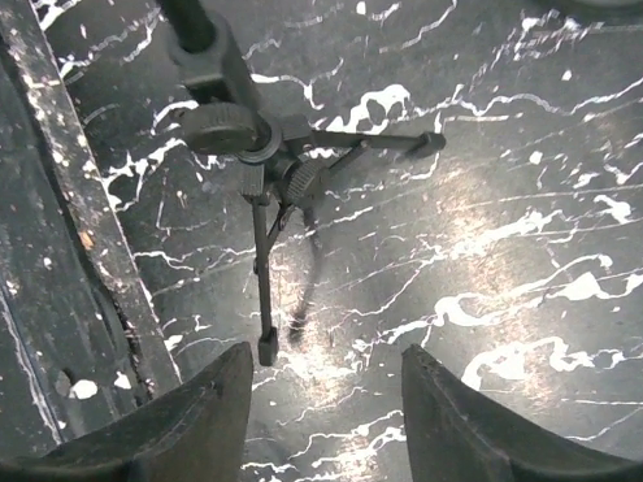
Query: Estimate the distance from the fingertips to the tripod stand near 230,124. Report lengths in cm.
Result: 7.6 cm
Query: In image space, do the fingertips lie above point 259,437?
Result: yes
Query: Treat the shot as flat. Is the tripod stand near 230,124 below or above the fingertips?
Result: above
